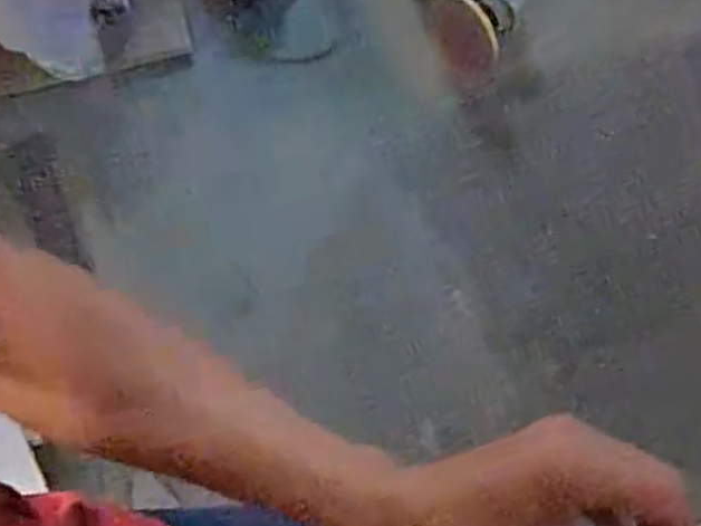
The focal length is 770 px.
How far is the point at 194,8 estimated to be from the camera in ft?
3.023

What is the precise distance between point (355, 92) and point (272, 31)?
11.7 centimetres

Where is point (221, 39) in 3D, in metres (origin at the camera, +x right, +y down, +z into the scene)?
(-0.152, -0.266, 0.928)

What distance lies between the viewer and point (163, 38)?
93.8 cm

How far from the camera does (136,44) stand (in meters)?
0.938

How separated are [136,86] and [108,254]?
21.0 centimetres

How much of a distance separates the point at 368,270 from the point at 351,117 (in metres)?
0.196

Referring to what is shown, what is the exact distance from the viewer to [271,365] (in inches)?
40.43

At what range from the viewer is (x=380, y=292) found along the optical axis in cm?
100.6

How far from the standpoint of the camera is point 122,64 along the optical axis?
95.0cm

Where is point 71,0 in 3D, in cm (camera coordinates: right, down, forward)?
(-33.3, -31.5, 95.2)

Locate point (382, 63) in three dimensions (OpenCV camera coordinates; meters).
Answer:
(0.038, -0.235, 0.902)

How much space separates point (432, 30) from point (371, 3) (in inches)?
2.93

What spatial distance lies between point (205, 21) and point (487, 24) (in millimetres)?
333

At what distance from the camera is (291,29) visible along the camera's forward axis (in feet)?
2.924

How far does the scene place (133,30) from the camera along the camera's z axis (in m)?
0.929

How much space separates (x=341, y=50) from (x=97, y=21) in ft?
0.970

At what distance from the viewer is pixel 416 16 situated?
85.5 centimetres
